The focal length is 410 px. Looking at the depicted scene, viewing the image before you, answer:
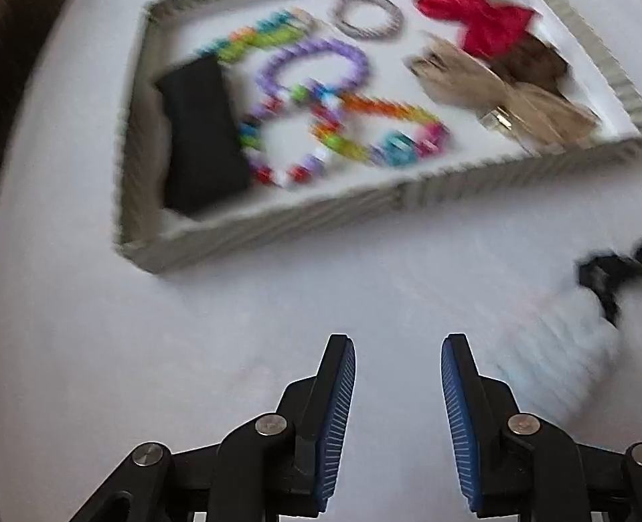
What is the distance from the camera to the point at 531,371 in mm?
157

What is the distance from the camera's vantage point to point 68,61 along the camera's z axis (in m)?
0.307

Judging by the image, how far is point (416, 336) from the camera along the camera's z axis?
0.200 meters

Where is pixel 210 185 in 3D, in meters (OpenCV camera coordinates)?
(-0.061, -0.040, 0.217)

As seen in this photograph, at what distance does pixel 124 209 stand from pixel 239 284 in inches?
3.00

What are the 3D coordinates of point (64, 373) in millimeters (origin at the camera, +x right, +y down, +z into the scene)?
(-161, 69, 212)

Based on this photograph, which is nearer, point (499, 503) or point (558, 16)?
point (499, 503)

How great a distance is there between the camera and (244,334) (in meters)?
0.210

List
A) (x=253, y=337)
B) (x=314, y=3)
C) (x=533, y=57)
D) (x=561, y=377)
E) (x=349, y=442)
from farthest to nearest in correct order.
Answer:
(x=314, y=3) > (x=533, y=57) > (x=253, y=337) > (x=349, y=442) > (x=561, y=377)

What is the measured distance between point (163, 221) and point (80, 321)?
0.082 metres

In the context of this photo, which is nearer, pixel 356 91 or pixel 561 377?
pixel 561 377

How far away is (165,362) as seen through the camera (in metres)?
0.209

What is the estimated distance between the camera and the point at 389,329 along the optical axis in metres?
0.203

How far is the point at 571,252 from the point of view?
205mm

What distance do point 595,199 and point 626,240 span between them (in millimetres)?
34

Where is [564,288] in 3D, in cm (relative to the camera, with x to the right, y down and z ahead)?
(13.4, 1.7, 19.9)

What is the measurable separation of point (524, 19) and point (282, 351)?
0.266m

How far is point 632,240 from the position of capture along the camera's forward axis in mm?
202

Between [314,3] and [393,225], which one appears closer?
[393,225]

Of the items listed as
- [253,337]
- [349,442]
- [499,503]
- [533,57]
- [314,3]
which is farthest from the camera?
[314,3]

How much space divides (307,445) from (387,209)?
0.156 m

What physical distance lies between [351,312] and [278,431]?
130mm

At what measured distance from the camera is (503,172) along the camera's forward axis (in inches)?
7.85
